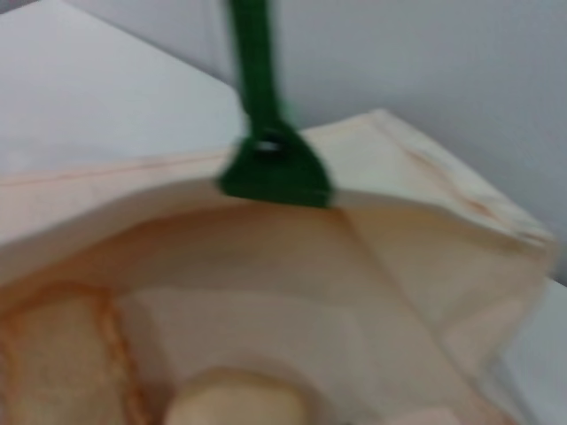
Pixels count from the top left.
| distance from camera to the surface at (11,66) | 24 in |
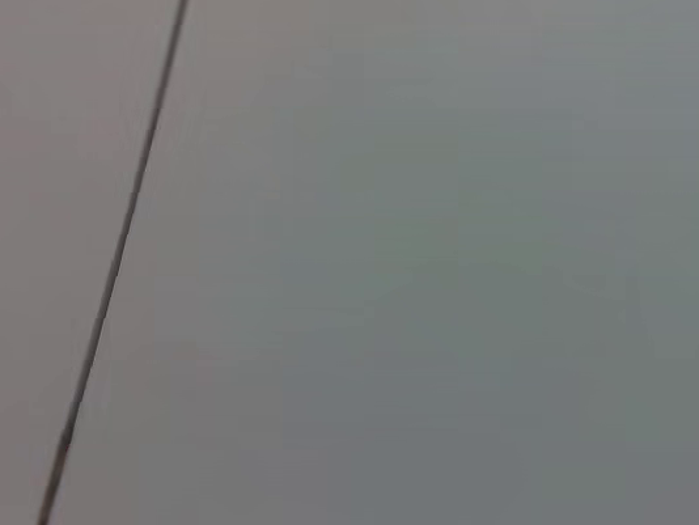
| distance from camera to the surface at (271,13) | 16 in |
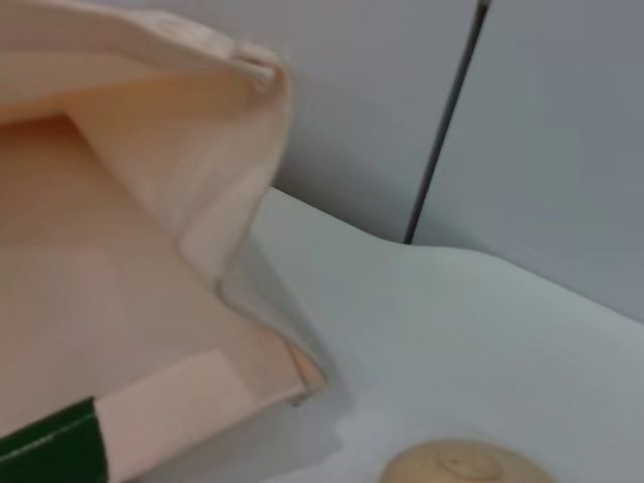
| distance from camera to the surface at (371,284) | 11 in |
